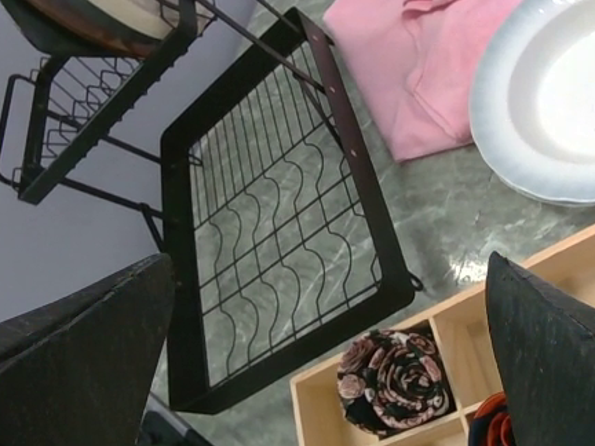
Give me the depth of the spot at pixel (471, 0). About 0.519 m from the camera.
I want to know how far the spot at pixel (17, 419) is from the camera. It's 0.085 m away.
Checking: how far is the spot at pixel (544, 0) from my camera right now? Maybe 0.426 m.
Of the two, the spot at pixel (346, 331) and the spot at pixel (199, 388), which is closest to the camera? I'd say the spot at pixel (346, 331).
Need to know if the spot at pixel (33, 141) is further from the camera than the spot at pixel (135, 132). Return a boolean. False
Could you work out the distance between the spot at pixel (199, 388) and the spot at pixel (17, 419)? Best guess: 0.541 m.
